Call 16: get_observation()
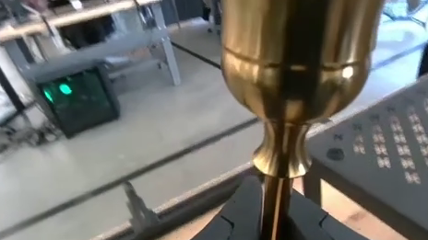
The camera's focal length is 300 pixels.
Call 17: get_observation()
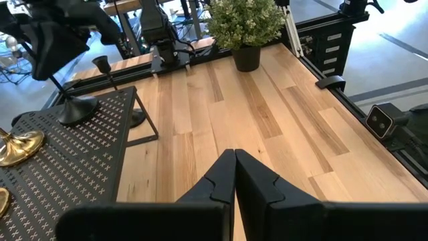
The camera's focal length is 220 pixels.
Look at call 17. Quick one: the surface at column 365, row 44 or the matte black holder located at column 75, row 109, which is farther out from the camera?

The surface at column 365, row 44 lies farther out.

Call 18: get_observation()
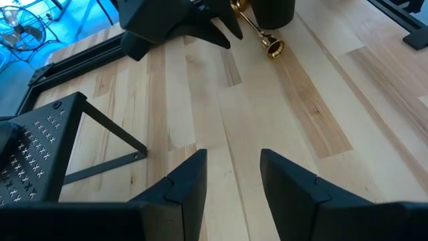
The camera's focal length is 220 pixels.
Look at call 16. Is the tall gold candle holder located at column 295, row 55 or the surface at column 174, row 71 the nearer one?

The tall gold candle holder located at column 295, row 55 is closest.

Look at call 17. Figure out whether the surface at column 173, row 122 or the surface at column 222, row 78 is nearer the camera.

Going with the surface at column 173, row 122.

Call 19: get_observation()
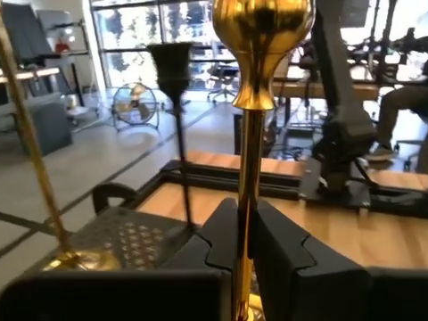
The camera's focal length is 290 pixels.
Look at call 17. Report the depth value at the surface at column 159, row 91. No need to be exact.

Approximately 0.7 m.

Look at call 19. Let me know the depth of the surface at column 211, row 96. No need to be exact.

It's 4.8 m away.

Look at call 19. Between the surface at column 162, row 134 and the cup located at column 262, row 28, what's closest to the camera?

The cup located at column 262, row 28 is the nearer one.

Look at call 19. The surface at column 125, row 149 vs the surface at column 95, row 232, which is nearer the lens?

The surface at column 95, row 232 is the nearer one.

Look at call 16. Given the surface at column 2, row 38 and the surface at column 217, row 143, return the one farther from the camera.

The surface at column 2, row 38.

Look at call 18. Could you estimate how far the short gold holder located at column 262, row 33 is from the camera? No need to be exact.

The short gold holder located at column 262, row 33 sits about 0.4 m away.

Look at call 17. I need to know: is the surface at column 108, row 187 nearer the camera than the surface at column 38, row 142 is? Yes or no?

Yes.

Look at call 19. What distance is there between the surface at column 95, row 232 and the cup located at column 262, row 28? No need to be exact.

About 0.3 m.

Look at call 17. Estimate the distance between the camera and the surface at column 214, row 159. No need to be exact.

The depth is 0.4 m.

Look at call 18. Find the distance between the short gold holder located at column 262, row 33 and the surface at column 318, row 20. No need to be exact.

I get 0.1 m.

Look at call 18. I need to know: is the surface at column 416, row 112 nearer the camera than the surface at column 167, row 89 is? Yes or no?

Yes.

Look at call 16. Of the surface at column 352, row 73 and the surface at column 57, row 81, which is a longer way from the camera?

The surface at column 57, row 81 is farther.

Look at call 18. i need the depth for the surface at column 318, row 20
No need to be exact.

The camera is 0.4 m from the surface at column 318, row 20.

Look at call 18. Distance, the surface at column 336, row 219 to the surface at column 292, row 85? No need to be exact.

Looks like 0.3 m.

